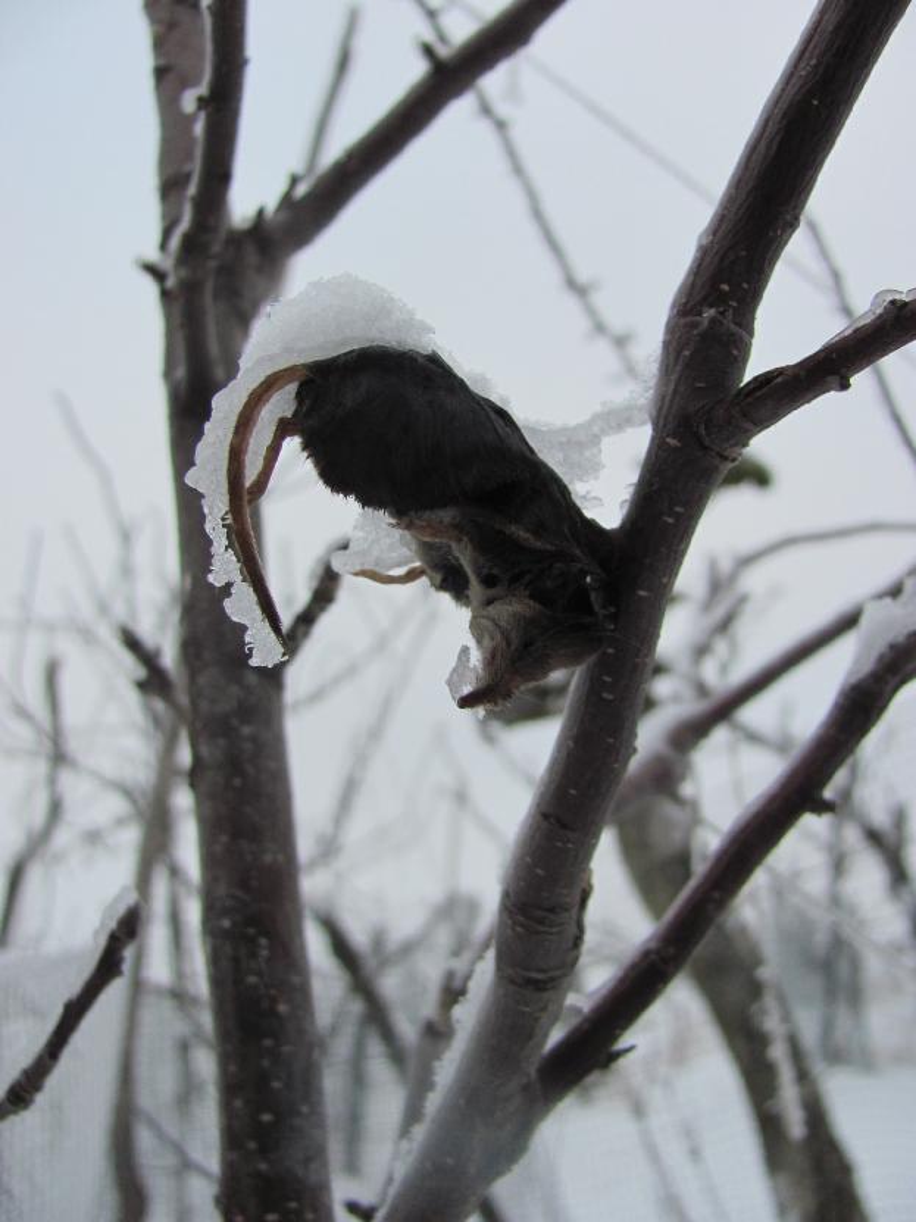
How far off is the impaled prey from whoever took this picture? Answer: Close to 30.3 cm.
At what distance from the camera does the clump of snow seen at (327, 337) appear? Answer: 30.9 cm.
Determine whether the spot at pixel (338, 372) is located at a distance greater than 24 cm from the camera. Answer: Yes.
